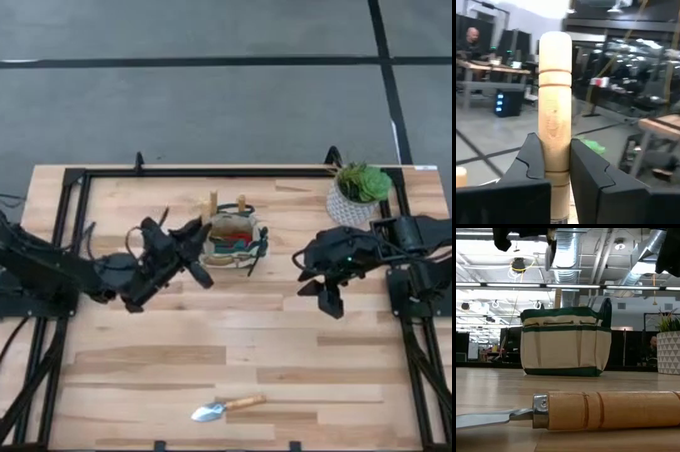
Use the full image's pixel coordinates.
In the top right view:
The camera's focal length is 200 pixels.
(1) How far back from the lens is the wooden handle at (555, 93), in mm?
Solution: 95 millimetres
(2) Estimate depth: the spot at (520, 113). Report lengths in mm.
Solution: 3934 millimetres
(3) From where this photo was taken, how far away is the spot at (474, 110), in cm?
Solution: 348.0 centimetres
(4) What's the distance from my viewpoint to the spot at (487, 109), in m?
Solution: 3.694 metres
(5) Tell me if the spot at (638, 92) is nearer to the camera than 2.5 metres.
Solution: no
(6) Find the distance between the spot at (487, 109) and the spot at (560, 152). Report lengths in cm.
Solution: 390.5 centimetres
